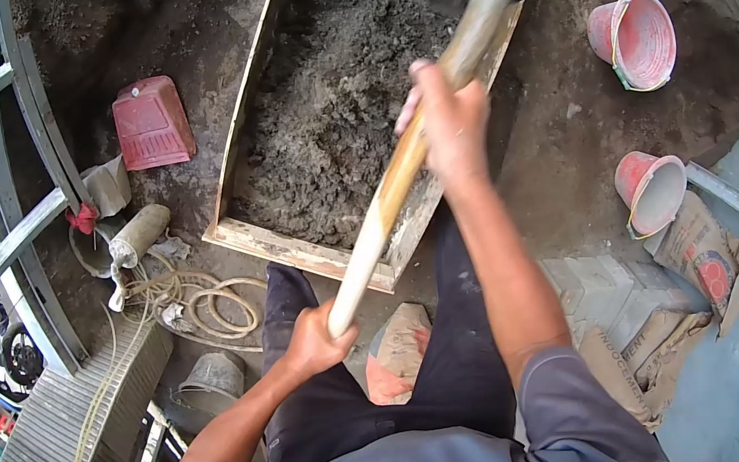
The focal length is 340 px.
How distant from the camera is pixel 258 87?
689 mm

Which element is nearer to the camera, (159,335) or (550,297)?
(550,297)

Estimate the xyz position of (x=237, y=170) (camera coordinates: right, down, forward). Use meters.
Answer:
(-0.329, -0.151, 0.796)

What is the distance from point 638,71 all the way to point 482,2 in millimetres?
836

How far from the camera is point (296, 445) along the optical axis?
467 mm

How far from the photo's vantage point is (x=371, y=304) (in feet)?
4.267

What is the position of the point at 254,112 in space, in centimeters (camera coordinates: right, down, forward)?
(-26.4, -27.6, 72.0)

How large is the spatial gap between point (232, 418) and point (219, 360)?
1189 millimetres

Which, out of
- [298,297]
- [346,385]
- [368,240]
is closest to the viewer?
[368,240]

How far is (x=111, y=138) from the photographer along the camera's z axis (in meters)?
0.889

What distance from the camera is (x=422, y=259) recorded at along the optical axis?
118.1 cm

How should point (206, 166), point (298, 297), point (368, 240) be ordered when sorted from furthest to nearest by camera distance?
point (206, 166) > point (298, 297) > point (368, 240)

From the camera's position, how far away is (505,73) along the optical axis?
847 millimetres

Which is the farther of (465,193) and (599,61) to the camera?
(599,61)

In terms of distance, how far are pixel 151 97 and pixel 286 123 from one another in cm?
47.4

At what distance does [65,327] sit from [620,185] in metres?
2.069

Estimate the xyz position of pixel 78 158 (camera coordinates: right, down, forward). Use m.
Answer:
(-1.074, -0.272, 0.890)

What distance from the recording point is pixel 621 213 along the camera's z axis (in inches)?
41.96

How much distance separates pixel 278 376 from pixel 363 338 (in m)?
0.986

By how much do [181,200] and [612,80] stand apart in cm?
148.8

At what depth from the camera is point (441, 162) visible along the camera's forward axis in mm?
312

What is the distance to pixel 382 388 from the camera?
109.3 centimetres

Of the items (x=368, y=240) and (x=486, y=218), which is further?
(x=368, y=240)
